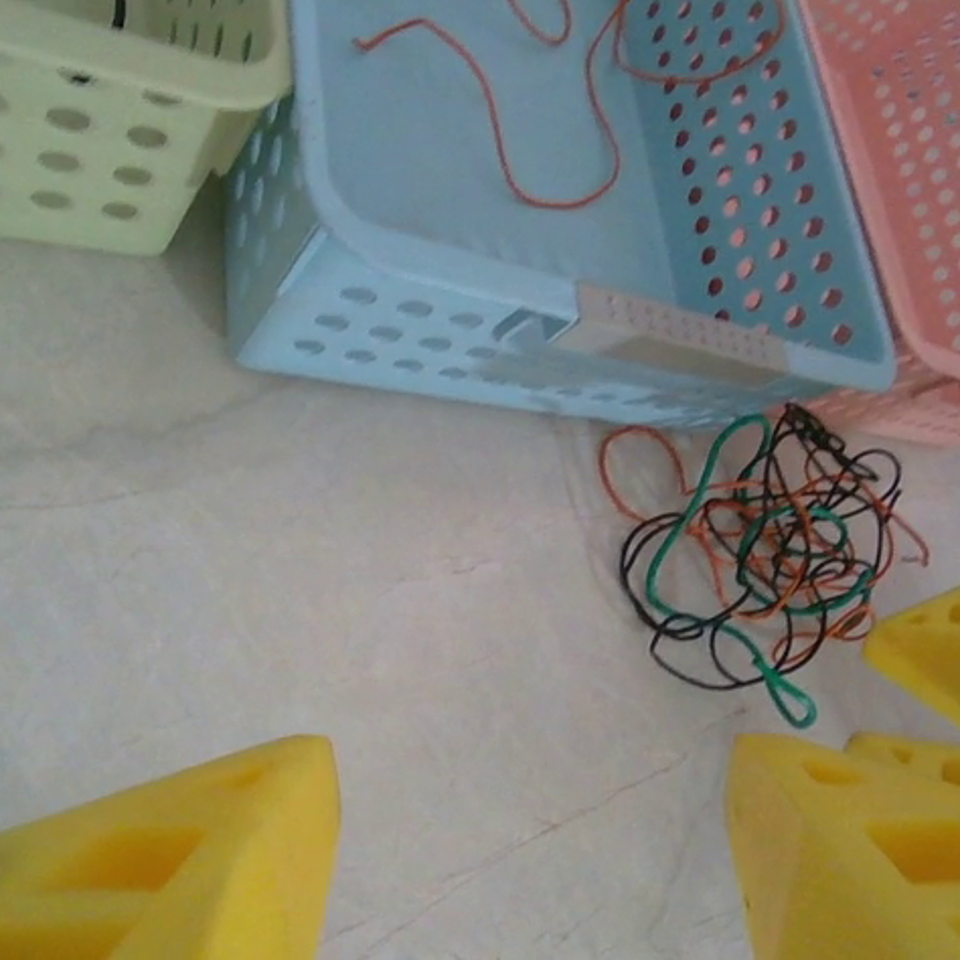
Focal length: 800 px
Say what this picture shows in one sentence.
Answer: Green, blue and pink plastic baskets sit on a pale floor beside a tangle of black, green and orange cords, with yellow gripper fingers in the foreground.
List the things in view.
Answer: Three plastic baskets, tangled cords, yellow gripper fingers, floor
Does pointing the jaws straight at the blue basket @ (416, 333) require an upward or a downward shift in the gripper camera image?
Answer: up
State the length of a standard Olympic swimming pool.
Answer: 50 metres
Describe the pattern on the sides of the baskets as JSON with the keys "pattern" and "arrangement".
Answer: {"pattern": "round or oval holes", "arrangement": "rows"}
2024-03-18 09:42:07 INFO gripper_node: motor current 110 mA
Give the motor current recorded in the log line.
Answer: 110 mA
